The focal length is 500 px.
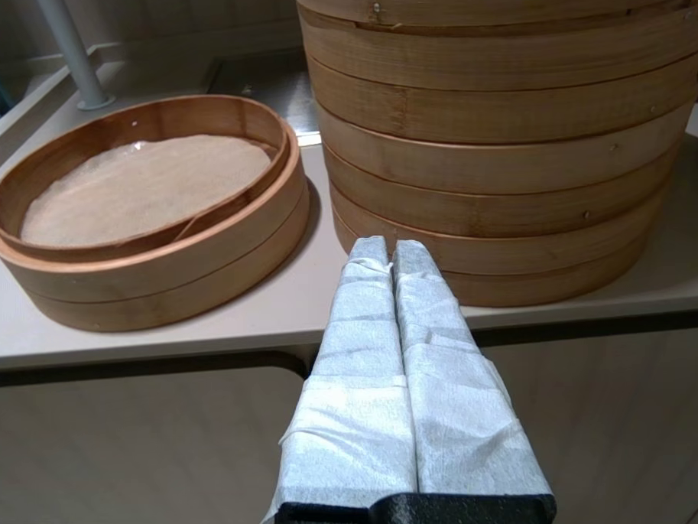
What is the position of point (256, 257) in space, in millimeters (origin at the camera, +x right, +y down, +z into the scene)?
(-72, -4, 386)

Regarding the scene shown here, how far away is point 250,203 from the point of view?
37.1 cm

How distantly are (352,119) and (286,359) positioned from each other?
0.610 feet

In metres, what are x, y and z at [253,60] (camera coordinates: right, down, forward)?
(-0.155, -0.327, 0.808)

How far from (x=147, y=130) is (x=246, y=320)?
287mm

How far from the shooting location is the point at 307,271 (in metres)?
0.404

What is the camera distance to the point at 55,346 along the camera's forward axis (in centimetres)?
37.8

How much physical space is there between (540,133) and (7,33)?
1014 mm

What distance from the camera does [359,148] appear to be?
0.322 meters

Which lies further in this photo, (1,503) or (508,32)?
(1,503)

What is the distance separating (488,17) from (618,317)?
24.1 centimetres

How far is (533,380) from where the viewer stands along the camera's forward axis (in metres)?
0.398

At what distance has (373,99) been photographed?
29.1 cm

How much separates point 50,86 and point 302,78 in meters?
0.401

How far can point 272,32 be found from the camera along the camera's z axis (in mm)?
857

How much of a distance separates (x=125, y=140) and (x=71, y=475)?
0.355 m

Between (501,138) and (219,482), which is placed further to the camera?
(219,482)

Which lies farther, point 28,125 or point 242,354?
point 28,125

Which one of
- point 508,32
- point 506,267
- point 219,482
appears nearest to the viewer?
point 508,32

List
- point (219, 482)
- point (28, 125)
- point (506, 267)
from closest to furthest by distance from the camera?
1. point (506, 267)
2. point (219, 482)
3. point (28, 125)

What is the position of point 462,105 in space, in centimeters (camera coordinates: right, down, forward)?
(6.1, -8.4, 26.9)

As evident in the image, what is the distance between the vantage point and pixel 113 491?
20.56 inches

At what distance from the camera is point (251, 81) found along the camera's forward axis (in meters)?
0.748
